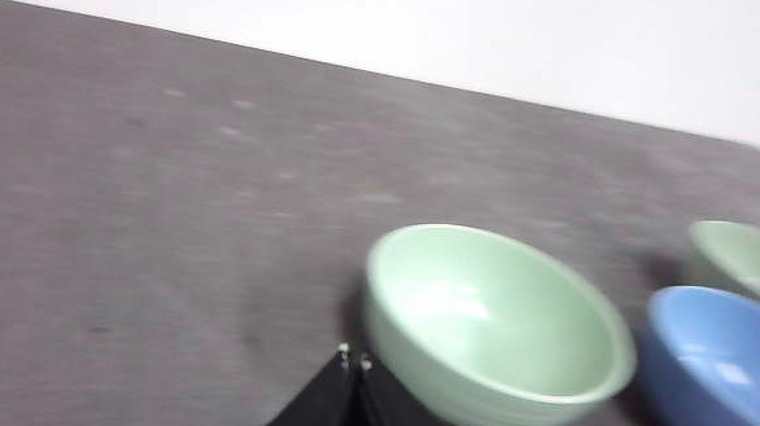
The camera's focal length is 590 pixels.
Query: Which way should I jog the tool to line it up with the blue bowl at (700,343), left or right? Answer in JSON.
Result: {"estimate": "right"}
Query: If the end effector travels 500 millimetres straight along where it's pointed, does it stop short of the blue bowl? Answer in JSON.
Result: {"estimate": false}
